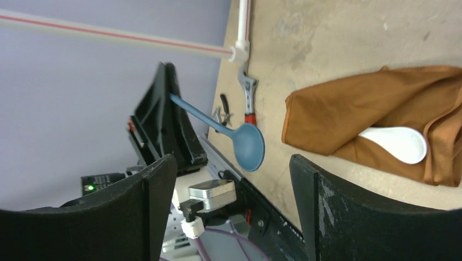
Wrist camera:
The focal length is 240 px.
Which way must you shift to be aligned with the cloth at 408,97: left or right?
right
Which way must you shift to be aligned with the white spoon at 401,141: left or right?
right
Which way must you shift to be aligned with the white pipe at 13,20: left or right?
left
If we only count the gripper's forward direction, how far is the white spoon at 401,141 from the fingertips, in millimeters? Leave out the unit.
97
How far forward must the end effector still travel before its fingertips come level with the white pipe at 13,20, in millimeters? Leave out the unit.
231
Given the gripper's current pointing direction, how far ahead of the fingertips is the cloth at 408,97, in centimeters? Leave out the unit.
12.6
